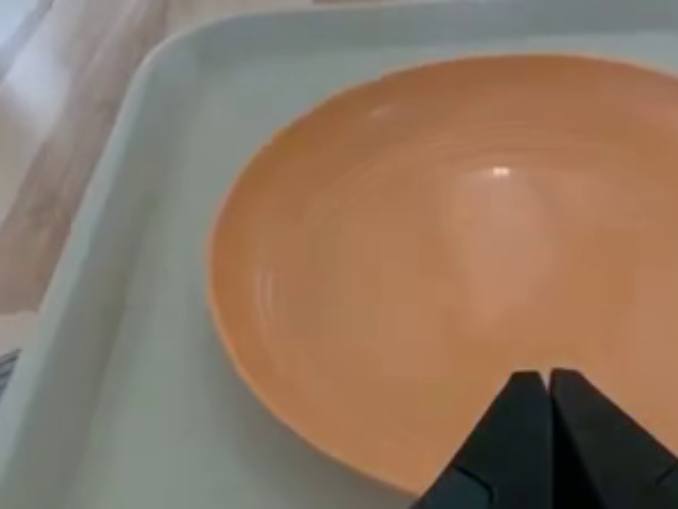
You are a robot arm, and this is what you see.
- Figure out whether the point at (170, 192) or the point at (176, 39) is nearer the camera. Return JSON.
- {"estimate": "point at (170, 192)"}
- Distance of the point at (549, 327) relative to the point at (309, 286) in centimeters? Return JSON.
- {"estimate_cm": 9.5}
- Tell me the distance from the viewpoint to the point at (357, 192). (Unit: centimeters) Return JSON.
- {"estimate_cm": 34.0}
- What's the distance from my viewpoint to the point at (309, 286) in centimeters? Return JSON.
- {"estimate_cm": 29.9}
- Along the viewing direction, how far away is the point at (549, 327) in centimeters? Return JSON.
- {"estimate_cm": 27.3}
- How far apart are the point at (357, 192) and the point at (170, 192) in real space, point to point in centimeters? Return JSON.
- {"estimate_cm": 9.9}
